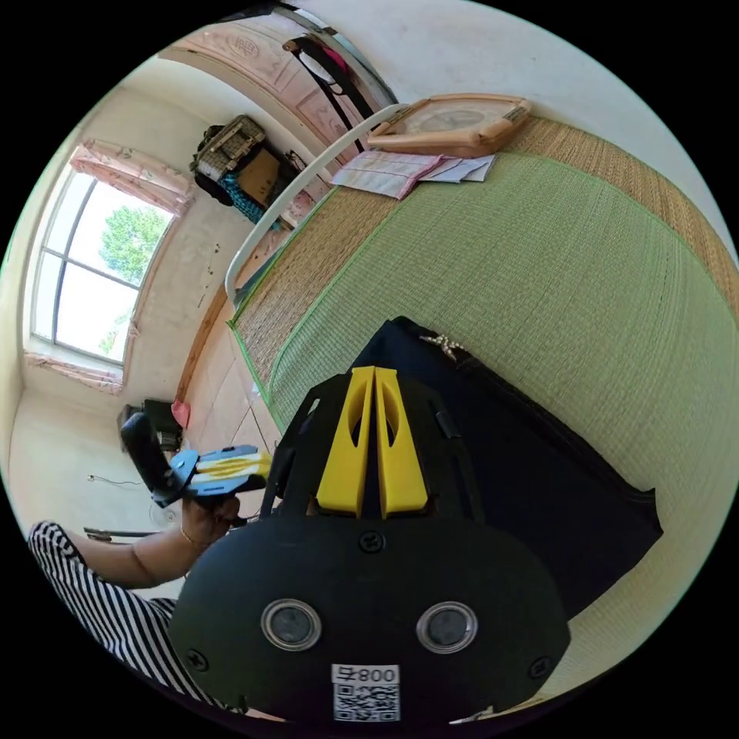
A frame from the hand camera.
Estimate the real-world distance between point (192, 430) and point (197, 410). In centimetres, please. No need to be exact.
35 cm
Camera-to-point (197, 410) range? In centimetres, please. No need to be exact.
249 cm
As seen in the photo, which lies farther from the camera: point (218, 249) or point (365, 192)?
Point (218, 249)
Could you estimate how far point (414, 469) is from the camera? In centimetres, please. No need to be exact.
7 cm
Any idea how far point (546, 393) is from point (414, 469)? In centimetres, please. No need to be exact.
25 cm
depth from camera for point (212, 338)
In centimetres, please. No need to be exact.
265 cm
Who is nearer to the camera, point (192, 430) or point (546, 393)?
Point (546, 393)
What is the true 3D distance from point (365, 192) to point (212, 338)? In centimetres, please. No need to be exact.
320 cm
